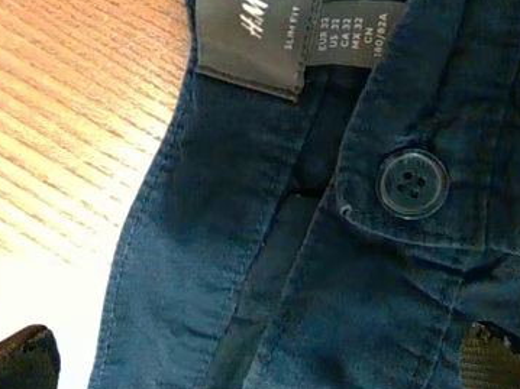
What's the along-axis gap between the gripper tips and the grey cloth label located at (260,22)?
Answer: 5.1 cm
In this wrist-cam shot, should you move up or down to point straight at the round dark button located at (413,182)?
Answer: Up
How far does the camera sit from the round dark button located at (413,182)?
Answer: 12.0 cm
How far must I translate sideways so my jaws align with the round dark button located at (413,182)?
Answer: 4.0 cm to the right
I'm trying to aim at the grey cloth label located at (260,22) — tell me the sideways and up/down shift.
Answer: 0.1 cm to the right and 5.7 cm up
